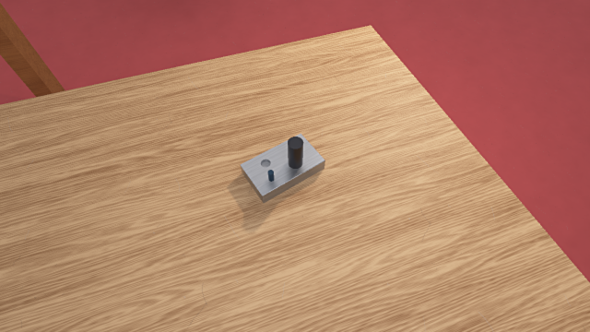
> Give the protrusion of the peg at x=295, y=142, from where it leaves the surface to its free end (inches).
approximately 1.5 inches
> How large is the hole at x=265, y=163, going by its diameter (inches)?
approximately 0.5 inches
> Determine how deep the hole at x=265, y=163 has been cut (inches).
approximately 0.2 inches
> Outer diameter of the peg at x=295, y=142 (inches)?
approximately 0.7 inches
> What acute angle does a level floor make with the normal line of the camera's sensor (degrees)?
approximately 55 deg
